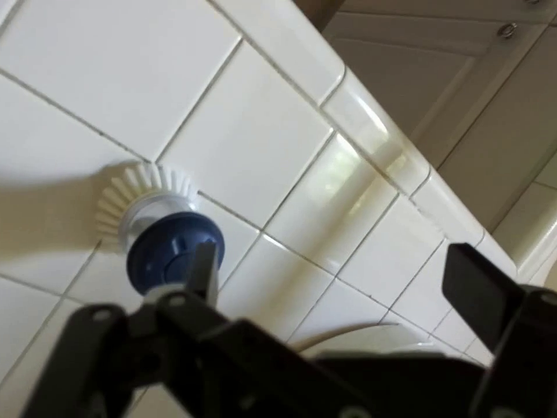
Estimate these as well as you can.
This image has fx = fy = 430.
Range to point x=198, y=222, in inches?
9.4 in.
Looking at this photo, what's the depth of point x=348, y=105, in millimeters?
347 mm.
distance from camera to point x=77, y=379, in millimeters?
83 mm.
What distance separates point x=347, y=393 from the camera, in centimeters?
7.5 cm.
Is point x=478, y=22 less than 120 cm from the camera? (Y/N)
Y.
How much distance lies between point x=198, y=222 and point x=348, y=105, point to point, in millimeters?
174 mm.
